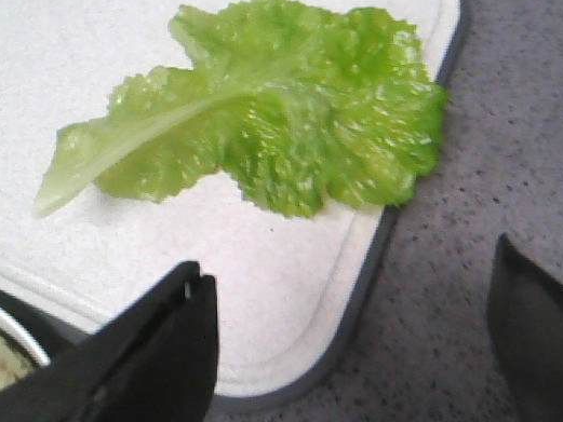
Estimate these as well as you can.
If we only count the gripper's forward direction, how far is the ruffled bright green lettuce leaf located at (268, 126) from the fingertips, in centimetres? 11.3
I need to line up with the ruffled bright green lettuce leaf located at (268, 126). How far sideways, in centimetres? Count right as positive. -3.4
